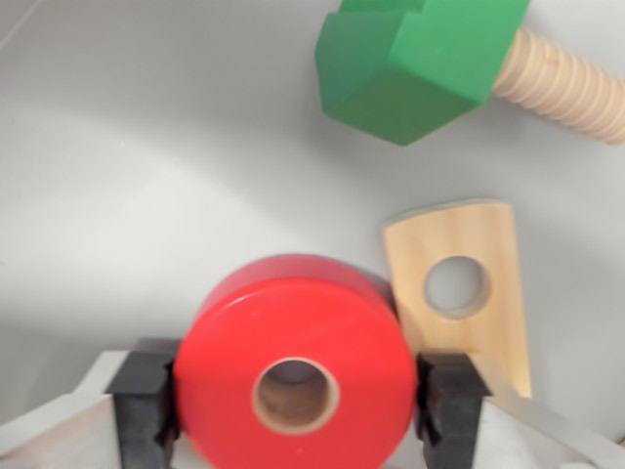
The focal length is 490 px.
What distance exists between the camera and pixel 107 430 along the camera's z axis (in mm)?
91

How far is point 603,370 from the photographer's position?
0.371ft

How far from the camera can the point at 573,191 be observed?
0.330 ft

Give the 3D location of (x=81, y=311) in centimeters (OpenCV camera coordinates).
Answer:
(-4.9, 1.5, 10.3)

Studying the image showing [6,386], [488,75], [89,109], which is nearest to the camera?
[488,75]

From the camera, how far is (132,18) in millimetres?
82

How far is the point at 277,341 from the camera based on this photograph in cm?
9.6

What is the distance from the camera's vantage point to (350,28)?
0.239 feet

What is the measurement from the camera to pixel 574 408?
0.380 feet

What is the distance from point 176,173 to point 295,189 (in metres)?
0.02

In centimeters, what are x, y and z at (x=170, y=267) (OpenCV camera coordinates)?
(-3.1, 0.6, 10.1)

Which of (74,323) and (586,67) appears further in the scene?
(74,323)

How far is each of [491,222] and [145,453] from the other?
8.0 centimetres

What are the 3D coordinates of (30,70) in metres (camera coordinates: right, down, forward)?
(-0.047, -0.027, 0.081)

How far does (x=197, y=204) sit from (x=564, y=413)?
0.10m

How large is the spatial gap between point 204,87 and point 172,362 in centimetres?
5.5

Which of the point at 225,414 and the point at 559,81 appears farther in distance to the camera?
the point at 225,414

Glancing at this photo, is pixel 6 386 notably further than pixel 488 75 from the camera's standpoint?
Yes

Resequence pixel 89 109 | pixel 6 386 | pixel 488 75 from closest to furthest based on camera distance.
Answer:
pixel 488 75, pixel 89 109, pixel 6 386

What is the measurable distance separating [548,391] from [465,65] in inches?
3.31

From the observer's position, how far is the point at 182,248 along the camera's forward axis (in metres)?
0.10

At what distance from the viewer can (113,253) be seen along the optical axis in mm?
99
